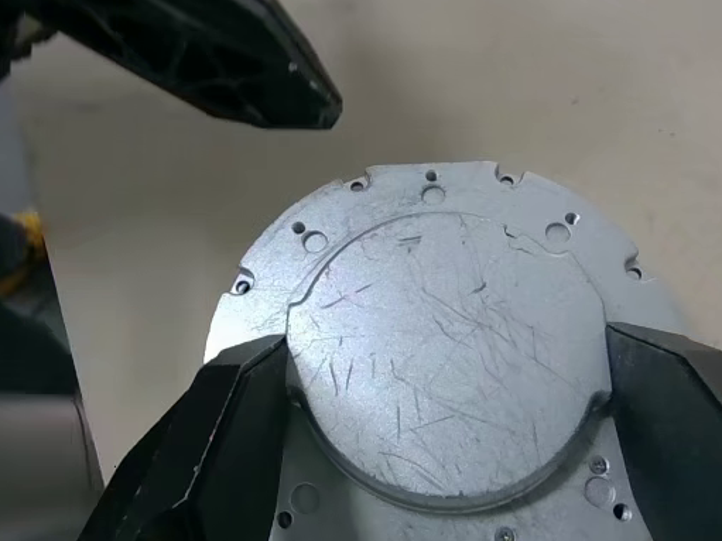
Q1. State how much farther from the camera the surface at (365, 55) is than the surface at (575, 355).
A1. around 3.5 inches

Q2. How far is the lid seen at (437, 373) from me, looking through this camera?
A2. around 3.7 inches

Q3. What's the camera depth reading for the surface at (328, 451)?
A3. around 3.6 inches

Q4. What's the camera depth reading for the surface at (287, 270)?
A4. around 4.3 inches

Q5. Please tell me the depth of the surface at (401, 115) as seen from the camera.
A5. around 6.7 inches

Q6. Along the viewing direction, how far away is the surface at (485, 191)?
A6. around 4.3 inches

